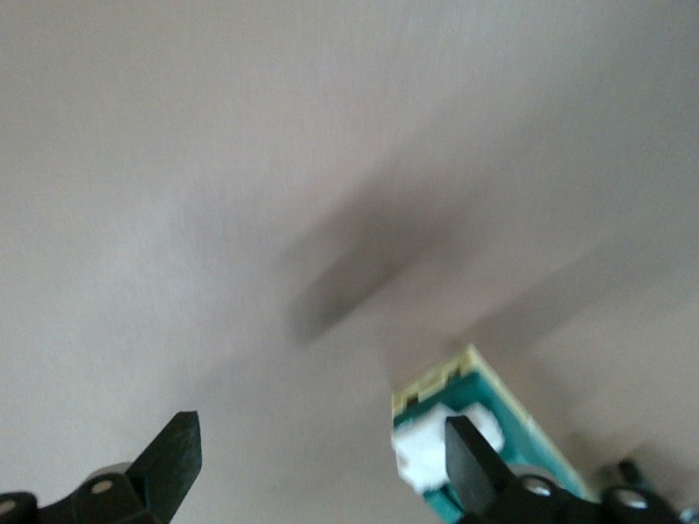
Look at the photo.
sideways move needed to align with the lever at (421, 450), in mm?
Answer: right: 38
